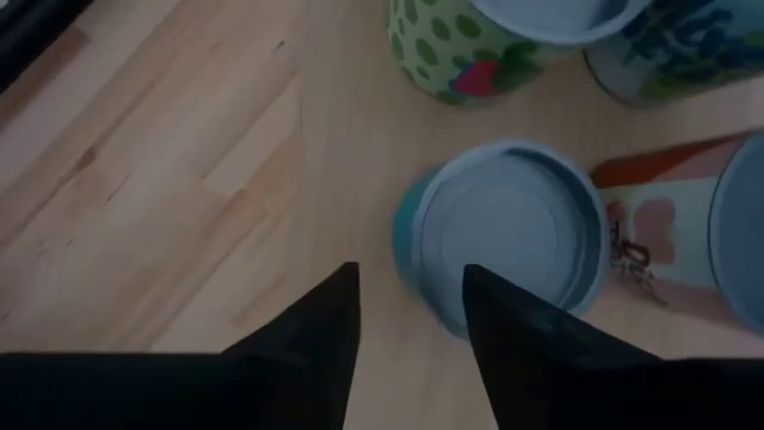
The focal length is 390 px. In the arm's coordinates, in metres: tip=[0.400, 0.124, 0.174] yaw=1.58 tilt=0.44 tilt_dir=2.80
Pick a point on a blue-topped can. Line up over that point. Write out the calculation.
Blue-topped can: pixel (688, 48)
Going straight down, the gripper lands at: (410, 281)
Error right in the picture ~ 0.086 m
Error up in the picture ~ 0.072 m
Picture right, in the arm's axes = (cos(yaw), sin(yaw)) = (cos(1.58), sin(1.58)) = (-0.009, 1.000)
Picture up, in the arm's axes = (-sin(yaw), cos(yaw)) = (-1.000, -0.009)
Move = error right * picture right + error up * picture up = 0.086 * (-0.009, 1.000) + 0.072 * (-1.000, -0.009) = (-0.073, 0.085) m
Target = tip + move = (0.400, 0.124) + (-0.073, 0.085) = (0.327, 0.209) m
Length of the move = sqrt((-0.073)**2 + 0.085**2) = 0.112 m
Lined up before the move (within 0.02 m)? 0.112 >= 0.02, so no
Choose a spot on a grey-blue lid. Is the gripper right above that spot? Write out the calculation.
Grey-blue lid: pixel (735, 222)
Going straight down, the gripper lands at: (410, 281)
Error right in the picture ~ 0.082 m
Error up in the picture ~ 0.016 m
Picture right, in the arm's axes = (cos(yaw), sin(yaw)) = (cos(1.58), sin(1.58)) = (-0.009, 1.000)
Picture up, in the arm's axes = (-sin(yaw), cos(yaw)) = (-1.000, -0.009)
Move = error right * picture right + error up * picture up = 0.082 * (-0.009, 1.000) + 0.016 * (-1.000, -0.009) = (-0.017, 0.082) m
Target = tip + move = (0.400, 0.124) + (-0.017, 0.082) = (0.383, 0.206) m
Length of the move = sqrt((-0.017)**2 + 0.082**2) = 0.084 m
Lined up (within 0.02 m)? 0.084 >= 0.02, so no
